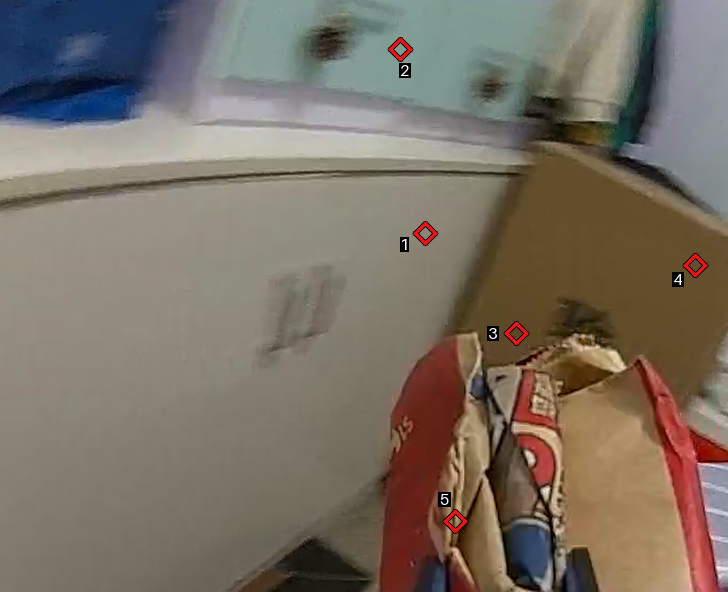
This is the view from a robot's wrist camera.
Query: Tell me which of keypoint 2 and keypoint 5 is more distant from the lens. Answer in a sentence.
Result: Keypoint 2 is more distant.
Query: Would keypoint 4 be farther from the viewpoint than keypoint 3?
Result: no
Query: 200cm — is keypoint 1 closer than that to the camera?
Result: yes
